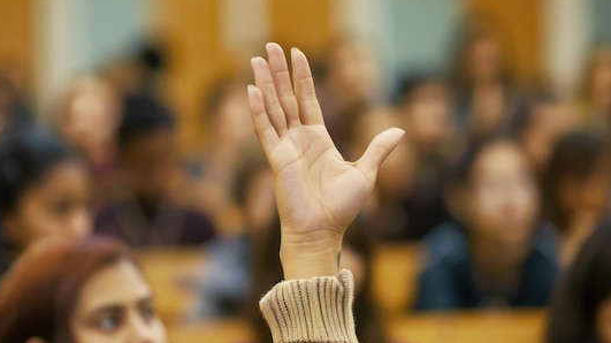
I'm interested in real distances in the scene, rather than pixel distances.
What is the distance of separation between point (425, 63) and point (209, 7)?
1675 millimetres

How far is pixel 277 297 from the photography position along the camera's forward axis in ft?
9.91

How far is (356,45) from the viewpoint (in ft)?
40.6

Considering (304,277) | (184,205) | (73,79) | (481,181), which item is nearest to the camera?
(304,277)

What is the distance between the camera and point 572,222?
24.3 ft

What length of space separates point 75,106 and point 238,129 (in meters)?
0.89

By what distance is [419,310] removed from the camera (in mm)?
7142

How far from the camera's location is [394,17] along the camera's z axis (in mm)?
15600

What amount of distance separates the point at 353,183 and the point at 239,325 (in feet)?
10.5

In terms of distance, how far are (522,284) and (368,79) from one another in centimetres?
540

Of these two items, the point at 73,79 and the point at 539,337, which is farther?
the point at 73,79

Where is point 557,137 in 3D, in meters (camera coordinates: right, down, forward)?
(1.03, -0.14, 8.26)

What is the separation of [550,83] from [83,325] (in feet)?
32.3

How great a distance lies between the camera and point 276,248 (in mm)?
5278

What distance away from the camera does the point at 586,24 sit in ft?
50.5

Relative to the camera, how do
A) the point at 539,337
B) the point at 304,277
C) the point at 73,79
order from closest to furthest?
the point at 304,277, the point at 539,337, the point at 73,79

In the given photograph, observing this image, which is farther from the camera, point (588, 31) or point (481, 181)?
point (588, 31)

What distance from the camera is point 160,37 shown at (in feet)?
48.8

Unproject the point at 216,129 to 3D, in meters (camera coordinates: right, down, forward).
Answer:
(-0.48, -0.23, 11.02)

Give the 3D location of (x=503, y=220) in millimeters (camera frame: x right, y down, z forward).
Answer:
(696, 172, 7146)

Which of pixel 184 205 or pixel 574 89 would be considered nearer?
pixel 184 205

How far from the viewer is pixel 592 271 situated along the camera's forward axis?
4344mm

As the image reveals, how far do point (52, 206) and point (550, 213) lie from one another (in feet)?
8.11
